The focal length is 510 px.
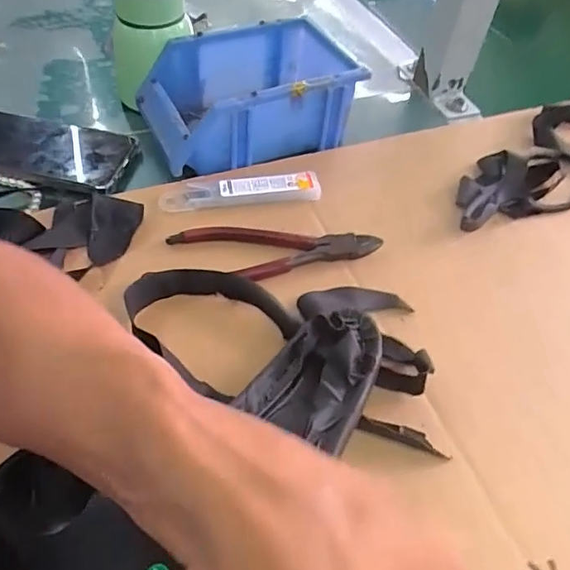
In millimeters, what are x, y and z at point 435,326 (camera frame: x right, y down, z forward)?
(99, 26, 352)

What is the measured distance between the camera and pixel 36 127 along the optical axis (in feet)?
1.444

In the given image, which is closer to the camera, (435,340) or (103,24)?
(435,340)

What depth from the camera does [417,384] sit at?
310mm

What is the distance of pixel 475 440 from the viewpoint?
0.990 ft

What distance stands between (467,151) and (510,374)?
0.713 ft

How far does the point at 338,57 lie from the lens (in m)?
0.506

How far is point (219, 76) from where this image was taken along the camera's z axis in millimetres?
481

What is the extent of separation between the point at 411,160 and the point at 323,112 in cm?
8.7

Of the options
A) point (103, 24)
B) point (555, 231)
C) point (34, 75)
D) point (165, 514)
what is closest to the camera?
point (165, 514)

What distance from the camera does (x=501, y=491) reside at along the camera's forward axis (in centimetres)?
28.6

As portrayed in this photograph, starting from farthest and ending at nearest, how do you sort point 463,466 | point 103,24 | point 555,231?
point 103,24 > point 555,231 > point 463,466

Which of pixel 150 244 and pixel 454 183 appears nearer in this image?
pixel 150 244

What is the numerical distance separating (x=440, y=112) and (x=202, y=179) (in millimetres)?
273

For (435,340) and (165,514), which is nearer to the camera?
(165,514)

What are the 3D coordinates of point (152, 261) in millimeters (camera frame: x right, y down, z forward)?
(-97, -18, 365)

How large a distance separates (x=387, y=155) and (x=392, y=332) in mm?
187

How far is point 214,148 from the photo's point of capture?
1.329 feet

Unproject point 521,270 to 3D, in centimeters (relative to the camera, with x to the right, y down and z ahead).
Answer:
(17.3, -1.2, 39.3)

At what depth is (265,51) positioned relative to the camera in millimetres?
487

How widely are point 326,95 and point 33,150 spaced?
26.0 centimetres

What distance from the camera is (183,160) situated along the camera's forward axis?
0.407 m

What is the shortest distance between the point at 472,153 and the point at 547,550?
313mm
